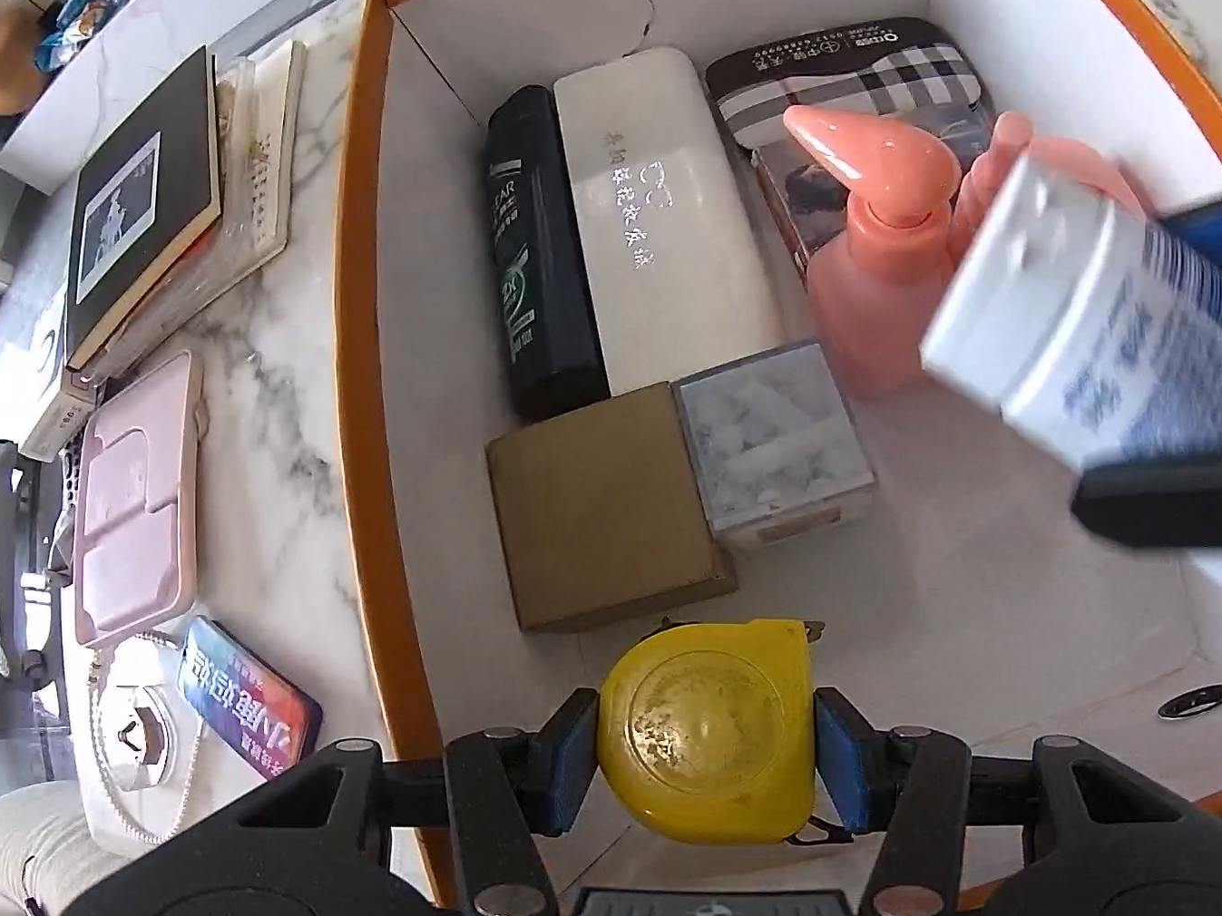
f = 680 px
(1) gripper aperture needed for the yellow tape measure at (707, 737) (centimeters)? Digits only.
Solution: 4.2
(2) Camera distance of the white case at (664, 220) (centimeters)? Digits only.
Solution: 21.2
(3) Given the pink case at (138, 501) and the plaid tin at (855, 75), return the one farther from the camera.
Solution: pink case
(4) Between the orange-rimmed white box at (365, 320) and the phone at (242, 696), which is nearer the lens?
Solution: orange-rimmed white box
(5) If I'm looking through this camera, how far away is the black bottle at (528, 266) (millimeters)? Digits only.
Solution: 213
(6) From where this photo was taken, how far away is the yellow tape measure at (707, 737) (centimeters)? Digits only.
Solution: 12.5
